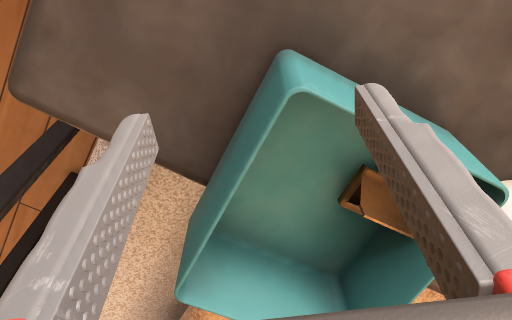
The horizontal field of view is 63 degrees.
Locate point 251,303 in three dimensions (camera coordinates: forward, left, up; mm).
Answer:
(327, 4, -113)

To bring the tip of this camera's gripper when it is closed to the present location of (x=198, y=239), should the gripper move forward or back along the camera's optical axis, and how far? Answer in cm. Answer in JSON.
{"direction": "forward", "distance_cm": 12.0}

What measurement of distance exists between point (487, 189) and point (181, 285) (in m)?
0.218

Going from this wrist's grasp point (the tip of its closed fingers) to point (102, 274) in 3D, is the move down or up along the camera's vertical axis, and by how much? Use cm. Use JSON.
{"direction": "down", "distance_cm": 4.6}

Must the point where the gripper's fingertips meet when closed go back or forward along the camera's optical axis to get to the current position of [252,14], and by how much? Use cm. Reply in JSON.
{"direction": "forward", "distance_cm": 12.4}

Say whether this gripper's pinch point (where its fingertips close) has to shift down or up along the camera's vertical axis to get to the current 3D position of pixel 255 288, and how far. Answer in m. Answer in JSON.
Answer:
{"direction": "down", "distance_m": 0.123}

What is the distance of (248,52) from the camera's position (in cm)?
30.4

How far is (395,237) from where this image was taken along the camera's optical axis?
0.347 meters

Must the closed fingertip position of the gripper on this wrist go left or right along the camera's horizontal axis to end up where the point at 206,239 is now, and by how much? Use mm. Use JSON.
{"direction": "left", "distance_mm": 31}

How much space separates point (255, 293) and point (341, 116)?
0.521 ft

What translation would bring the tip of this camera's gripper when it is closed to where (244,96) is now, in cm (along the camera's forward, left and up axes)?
(15.2, 0.8, 3.2)

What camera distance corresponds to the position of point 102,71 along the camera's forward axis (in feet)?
1.012

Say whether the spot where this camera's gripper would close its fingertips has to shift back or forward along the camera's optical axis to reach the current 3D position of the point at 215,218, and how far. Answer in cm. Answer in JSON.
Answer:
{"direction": "forward", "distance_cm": 9.7}

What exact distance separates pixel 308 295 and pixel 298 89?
21.5cm

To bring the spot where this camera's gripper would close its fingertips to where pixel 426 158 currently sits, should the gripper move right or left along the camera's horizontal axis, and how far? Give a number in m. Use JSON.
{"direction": "right", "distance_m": 0.046}

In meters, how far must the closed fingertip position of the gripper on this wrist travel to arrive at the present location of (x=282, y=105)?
0.064

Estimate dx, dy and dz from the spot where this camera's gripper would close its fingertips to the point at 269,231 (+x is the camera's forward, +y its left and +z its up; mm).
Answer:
(211, -13, -82)

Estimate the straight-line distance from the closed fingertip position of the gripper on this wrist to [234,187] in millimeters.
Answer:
93

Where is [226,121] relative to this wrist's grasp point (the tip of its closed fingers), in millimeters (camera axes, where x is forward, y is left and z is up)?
(162, 22, 14)

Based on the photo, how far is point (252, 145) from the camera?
0.250 metres
